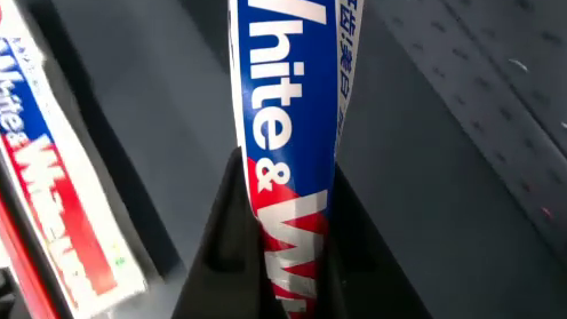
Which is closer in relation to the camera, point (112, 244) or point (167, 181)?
point (112, 244)

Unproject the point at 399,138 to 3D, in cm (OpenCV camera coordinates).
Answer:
(9.0, -1.6, 29.9)

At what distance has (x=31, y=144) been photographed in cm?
18.1

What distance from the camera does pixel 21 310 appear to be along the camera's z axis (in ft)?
2.46

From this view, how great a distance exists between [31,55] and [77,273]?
12.2 centimetres

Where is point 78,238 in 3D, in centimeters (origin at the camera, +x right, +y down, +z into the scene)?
(-10.1, 3.9, 17.5)

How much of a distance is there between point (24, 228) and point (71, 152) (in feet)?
0.21

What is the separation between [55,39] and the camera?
0.897ft

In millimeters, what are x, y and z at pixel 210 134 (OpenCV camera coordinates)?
(-52, -18, 267)

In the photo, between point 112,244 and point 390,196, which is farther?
point 390,196

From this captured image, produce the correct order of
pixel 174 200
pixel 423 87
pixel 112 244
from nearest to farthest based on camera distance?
1. pixel 112 244
2. pixel 174 200
3. pixel 423 87

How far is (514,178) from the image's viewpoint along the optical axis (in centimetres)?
29.0

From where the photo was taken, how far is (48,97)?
0.627 ft

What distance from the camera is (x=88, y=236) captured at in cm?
17.7

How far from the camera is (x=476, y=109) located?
0.29m

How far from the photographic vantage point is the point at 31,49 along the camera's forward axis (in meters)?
0.20

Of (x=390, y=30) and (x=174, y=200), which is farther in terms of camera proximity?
(x=390, y=30)

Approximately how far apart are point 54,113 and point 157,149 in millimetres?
78

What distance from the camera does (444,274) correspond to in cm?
26.8

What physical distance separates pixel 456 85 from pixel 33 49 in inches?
11.27

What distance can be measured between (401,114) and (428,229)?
0.301 feet

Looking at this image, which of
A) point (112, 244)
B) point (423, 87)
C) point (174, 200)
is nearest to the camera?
point (112, 244)

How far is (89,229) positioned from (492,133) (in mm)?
279
